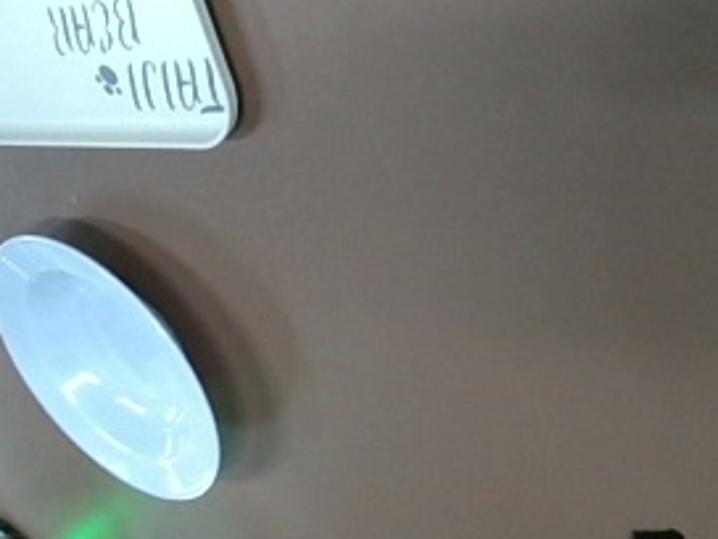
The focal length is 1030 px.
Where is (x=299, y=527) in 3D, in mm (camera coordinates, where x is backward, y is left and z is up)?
(-735, 41, -179)

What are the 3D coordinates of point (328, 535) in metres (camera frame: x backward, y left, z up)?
(-0.719, 0.020, -0.180)

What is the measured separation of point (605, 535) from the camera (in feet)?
1.78

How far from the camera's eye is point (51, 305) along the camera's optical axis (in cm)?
74.4

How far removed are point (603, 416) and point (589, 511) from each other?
0.227 feet

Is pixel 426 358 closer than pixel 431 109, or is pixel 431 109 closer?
pixel 431 109

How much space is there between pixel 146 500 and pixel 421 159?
50.3 centimetres

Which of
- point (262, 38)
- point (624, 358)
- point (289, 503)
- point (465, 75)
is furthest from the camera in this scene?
point (289, 503)

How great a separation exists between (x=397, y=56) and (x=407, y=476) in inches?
10.93

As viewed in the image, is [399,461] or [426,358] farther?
[399,461]

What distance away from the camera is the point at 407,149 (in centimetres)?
48.1

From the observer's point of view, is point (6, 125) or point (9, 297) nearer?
point (6, 125)

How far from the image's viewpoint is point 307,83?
496 mm

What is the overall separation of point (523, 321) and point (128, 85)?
10.28 inches

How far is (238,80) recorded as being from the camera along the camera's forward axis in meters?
0.53

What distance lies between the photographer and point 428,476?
0.61 meters

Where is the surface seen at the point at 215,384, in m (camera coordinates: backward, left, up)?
(-0.703, 0.096, -0.076)

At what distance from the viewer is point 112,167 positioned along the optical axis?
63.9cm

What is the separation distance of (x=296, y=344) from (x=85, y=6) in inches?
9.04

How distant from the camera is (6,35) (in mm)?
626

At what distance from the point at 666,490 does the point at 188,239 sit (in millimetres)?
311

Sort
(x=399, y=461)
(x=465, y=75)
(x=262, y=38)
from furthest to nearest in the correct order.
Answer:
(x=399, y=461), (x=262, y=38), (x=465, y=75)

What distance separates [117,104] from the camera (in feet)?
1.95
